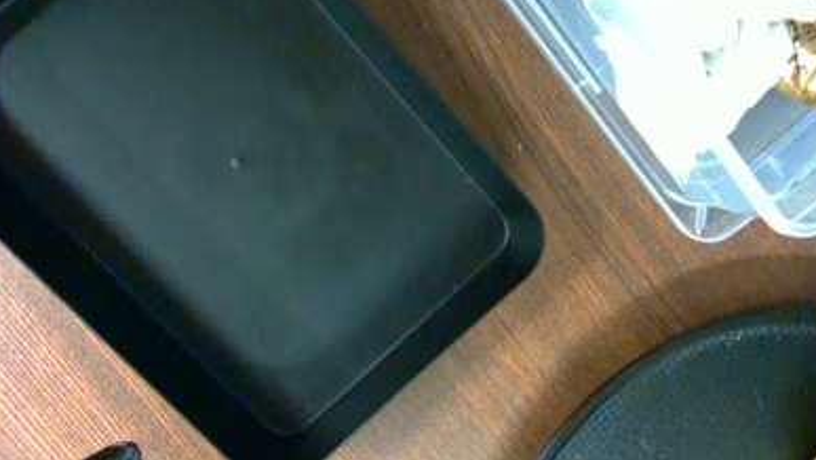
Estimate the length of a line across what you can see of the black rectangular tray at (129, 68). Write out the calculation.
Actual size ≈ 19.6 cm
Edges: (46, 281), (355, 3)
Size in pixels = √((355 − 46)² + (281 − 3)²) = 416 px
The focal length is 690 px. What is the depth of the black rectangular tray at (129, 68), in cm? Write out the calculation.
Distance from the camera = focal length × actual size / size in pixels = 690 × 19.6 / 416 = 32.5 cm
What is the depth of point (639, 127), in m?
0.372
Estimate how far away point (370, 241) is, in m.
0.360
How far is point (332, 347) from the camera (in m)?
0.361
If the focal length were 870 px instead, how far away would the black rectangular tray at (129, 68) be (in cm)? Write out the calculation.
Distance from the camera = focal length × actual size / size in pixels = 870 × 19.6 / 416 = 41.0 cm
